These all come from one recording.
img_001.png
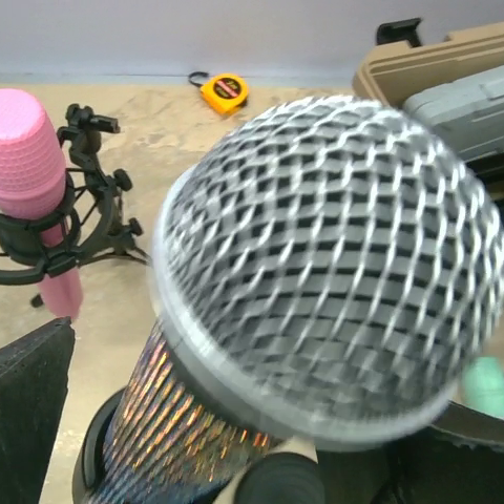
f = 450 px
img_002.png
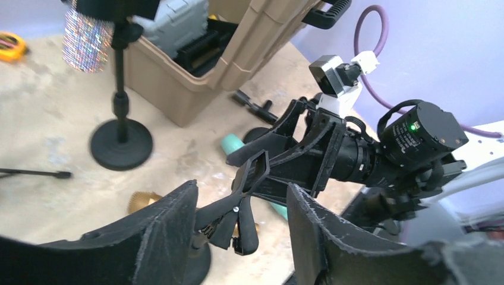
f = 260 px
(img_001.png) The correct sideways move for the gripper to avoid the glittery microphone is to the left.
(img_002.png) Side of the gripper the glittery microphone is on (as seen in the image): left
